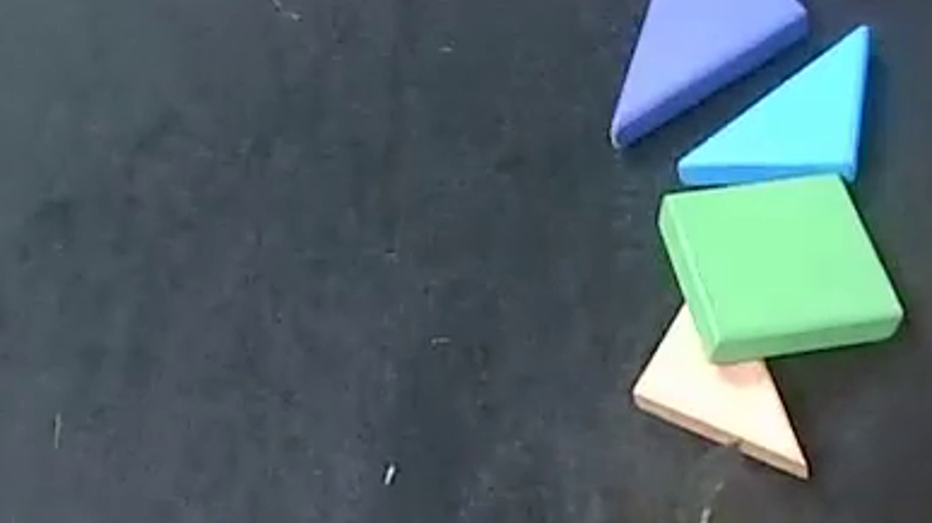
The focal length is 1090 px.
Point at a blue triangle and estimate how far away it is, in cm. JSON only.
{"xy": [786, 121], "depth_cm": 21.0}
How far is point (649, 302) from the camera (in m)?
0.215
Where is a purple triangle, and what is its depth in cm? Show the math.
Location: (711, 10)
Opposite edges: (646, 16), (772, 57)
Apparent size = √((772 - 646)² + (57 - 16)²) = 133 px
Real size ≈ 2.9 cm
Distance from the camera = focal length × real size / apparent size = 1090 × 2.9 / 133 = 23.8 cm
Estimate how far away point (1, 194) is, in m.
0.308
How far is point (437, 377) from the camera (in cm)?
22.5
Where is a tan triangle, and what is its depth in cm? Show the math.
Location: (726, 413)
Opposite edges: (653, 352), (796, 438)
Apparent size = √((796 - 653)² + (438 - 352)²) = 167 px
Real size ≈ 3.0 cm
Distance from the camera = focal length × real size / apparent size = 1090 × 3.0 / 167 = 19.6 cm
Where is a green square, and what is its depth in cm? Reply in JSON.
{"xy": [779, 263], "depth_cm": 19.5}
